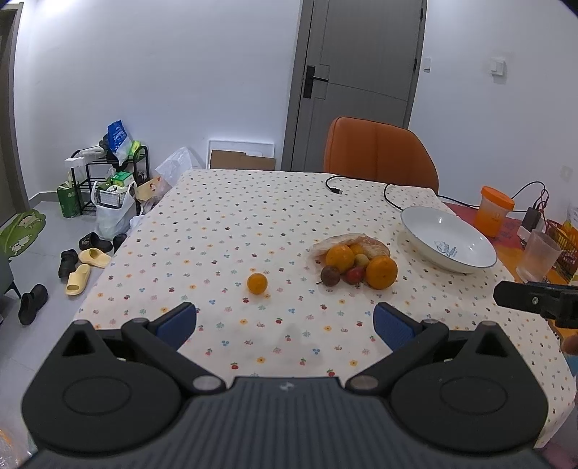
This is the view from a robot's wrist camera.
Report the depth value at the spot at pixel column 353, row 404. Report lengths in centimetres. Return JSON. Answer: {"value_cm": 5.1}
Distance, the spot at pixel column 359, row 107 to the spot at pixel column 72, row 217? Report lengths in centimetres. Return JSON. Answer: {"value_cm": 232.9}
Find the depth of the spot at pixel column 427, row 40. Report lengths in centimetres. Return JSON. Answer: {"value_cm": 127.8}
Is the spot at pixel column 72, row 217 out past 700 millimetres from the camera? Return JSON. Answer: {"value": true}
